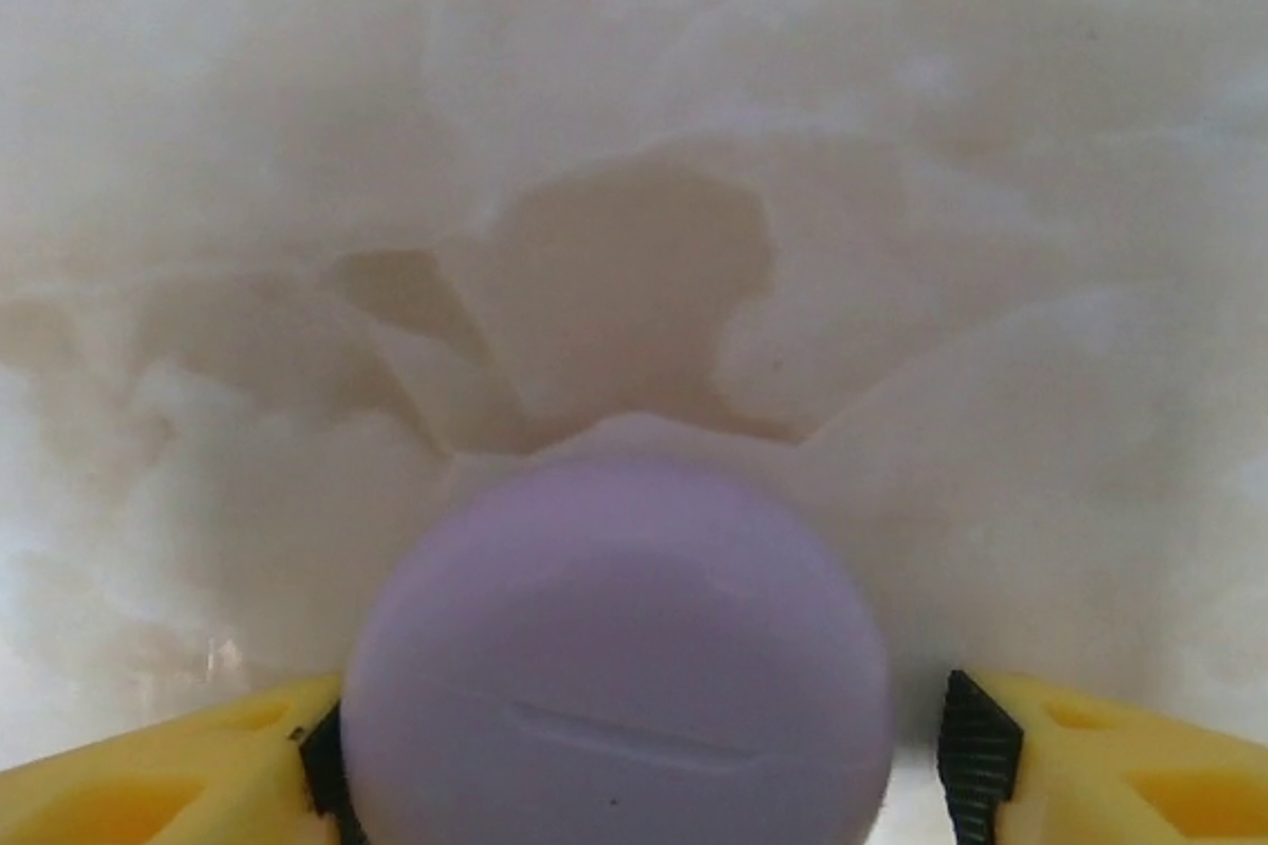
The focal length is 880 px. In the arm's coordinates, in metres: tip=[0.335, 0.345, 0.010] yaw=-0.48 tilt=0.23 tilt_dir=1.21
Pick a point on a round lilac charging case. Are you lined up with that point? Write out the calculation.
Round lilac charging case: pixel (619, 689)
Going straight down, the gripper lands at: (669, 716)
Gap right in the picture ≈ -0.004 m
Gap up in the picture ≈ 0.014 m
Picture right, in the arm's axes = (cos(yaw), sin(yaw)) = (cos(-0.48), sin(-0.48)) = (0.887, -0.462)
Picture up, in the arm's axes = (-sin(yaw), cos(yaw)) = (0.462, 0.887)
Move = gap right × picture right + gap up × picture up = -0.004 × (0.887, -0.462) + 0.014 × (0.462, 0.887) = (0.003, 0.014) m
Target = tip + move = (0.335, 0.345) + (0.003, 0.014) = (0.338, 0.359) m
Distance to move = √(0.003² + 0.014²) = 0.014 m
Lined up (within 0.02 m)? 0.014 < 0.02, so yes
